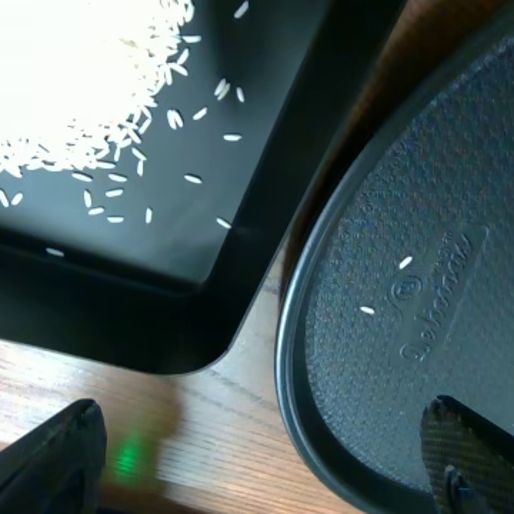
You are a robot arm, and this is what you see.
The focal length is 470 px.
the shallow black tray at <136, 304> left/right from fingers:
5.5 centimetres to the left
TCP advance needed to reach the shallow black tray at <136, 304>:
10.1 centimetres
